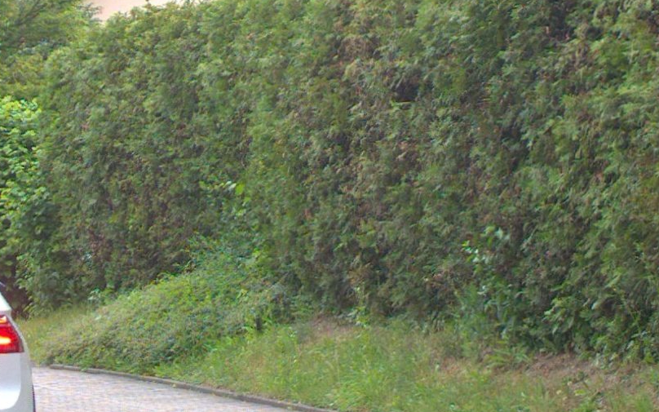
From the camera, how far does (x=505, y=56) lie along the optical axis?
18.1 meters

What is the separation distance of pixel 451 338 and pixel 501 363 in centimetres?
149

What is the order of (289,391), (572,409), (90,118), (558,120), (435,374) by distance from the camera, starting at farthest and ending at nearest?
(90,118)
(289,391)
(435,374)
(558,120)
(572,409)

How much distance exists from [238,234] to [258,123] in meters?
1.76

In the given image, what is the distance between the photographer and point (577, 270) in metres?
17.5

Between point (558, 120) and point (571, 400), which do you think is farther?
point (558, 120)

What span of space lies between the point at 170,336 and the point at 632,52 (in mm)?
9478

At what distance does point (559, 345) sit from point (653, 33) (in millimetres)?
2897

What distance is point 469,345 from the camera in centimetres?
1945

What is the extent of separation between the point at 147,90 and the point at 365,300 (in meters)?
7.38

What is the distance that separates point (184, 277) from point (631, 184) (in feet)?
33.9

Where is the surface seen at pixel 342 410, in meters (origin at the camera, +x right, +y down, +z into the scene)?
(0.09, 1.44, 19.80)

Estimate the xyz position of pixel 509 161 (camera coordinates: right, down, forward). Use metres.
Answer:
(1.18, -0.29, 18.39)

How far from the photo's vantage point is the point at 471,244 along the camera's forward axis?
19555 millimetres

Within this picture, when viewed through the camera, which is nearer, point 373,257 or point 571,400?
point 571,400

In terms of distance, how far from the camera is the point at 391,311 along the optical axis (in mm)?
21945

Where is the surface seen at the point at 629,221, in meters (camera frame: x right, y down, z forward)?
(1.73, 0.09, 16.30)

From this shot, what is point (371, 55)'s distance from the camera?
21904mm

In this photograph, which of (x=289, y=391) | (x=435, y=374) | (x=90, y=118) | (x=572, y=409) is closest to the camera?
(x=572, y=409)

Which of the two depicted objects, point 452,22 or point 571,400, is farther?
point 452,22

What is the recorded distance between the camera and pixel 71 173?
107ft

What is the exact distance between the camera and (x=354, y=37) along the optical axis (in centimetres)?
2210

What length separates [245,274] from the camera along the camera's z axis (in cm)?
2575
